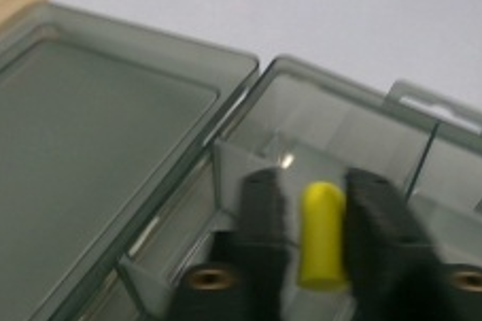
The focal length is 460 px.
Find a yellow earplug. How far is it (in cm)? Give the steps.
Pixel: (323, 277)
Edges: (322, 183), (322, 290)
Apparent span = 290 - 183 = 107 px
Real span ≈ 2.1 cm
Distance = focal length · real span / apparent span = 460 · 2.1 / 107 = 9.0 cm
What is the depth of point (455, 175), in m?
0.175
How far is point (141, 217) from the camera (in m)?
0.138
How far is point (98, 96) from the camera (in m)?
0.210
